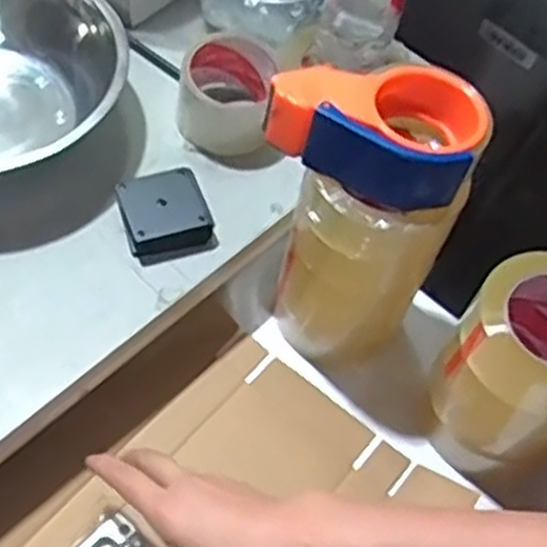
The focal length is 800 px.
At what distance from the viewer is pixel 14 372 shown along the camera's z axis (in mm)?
566

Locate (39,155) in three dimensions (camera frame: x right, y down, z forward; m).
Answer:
(-0.202, -0.101, 0.682)

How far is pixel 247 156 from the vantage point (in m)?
0.703

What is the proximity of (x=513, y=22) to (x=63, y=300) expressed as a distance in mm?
555

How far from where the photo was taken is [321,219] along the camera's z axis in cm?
57.1

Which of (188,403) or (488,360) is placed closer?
(488,360)

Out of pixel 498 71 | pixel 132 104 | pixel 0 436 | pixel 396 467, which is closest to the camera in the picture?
pixel 0 436

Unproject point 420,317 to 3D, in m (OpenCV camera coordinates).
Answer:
(0.138, 0.043, 0.777)

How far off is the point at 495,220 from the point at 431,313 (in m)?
0.419

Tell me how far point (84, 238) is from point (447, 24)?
51.9cm

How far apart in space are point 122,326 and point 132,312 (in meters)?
0.014

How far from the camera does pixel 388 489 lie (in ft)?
2.136

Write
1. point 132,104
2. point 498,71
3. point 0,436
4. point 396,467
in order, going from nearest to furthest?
point 0,436 < point 396,467 < point 132,104 < point 498,71

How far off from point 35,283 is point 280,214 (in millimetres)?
210

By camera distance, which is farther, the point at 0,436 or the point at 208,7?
the point at 208,7

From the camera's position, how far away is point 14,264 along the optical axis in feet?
2.026

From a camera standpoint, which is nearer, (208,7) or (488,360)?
(488,360)

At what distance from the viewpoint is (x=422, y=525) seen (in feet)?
1.467

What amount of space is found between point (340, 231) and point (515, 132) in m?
0.508

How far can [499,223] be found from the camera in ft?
3.755

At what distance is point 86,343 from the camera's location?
0.594 metres

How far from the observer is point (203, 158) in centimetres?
70.1

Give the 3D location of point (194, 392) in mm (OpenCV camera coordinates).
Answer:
(-68, 102, 675)
